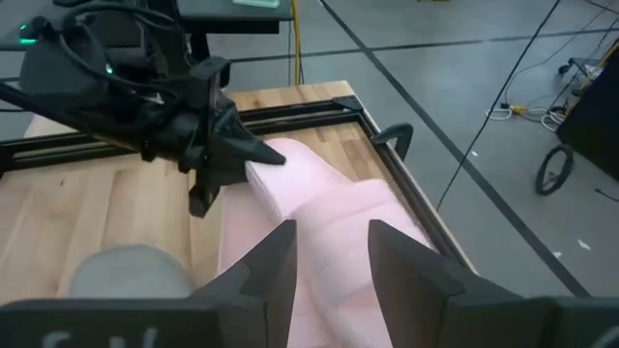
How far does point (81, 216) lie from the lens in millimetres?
528

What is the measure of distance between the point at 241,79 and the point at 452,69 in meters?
1.83

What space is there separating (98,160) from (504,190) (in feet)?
6.28

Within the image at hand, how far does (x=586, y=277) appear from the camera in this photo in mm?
1410

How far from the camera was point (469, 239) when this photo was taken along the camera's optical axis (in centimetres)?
153.7

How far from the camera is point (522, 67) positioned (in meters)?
2.77

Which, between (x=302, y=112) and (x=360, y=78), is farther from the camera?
(x=360, y=78)

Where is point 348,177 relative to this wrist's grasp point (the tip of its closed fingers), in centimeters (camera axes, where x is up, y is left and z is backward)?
(1.7, -7.2, -51.2)

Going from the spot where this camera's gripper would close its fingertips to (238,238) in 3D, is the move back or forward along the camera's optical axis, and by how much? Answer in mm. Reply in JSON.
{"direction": "forward", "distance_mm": 199}

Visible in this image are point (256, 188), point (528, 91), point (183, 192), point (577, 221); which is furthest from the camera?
point (528, 91)

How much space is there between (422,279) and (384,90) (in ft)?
8.46

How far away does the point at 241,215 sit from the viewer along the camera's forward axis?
326 millimetres

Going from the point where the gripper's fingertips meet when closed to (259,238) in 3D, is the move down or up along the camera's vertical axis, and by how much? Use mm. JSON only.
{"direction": "down", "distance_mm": 42}

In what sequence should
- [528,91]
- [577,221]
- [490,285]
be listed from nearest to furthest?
[490,285], [577,221], [528,91]

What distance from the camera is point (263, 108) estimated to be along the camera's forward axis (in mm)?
748

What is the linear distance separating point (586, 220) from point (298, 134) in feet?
5.85

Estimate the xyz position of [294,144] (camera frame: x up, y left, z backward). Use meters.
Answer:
(0.035, 0.014, -0.348)

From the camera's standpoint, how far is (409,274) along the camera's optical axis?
2.90 inches

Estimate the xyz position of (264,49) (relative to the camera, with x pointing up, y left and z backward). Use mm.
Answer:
(1175, 395, -2896)

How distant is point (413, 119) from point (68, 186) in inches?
82.05

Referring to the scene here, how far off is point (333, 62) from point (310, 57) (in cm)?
20.9

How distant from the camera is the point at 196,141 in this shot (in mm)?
308

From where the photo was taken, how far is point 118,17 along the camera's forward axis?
0.32m

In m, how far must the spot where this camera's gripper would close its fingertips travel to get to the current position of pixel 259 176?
0.20

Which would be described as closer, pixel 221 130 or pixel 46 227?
pixel 221 130

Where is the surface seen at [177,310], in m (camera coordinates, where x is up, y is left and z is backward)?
(-0.015, 0.014, -0.034)

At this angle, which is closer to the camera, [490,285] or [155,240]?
[490,285]
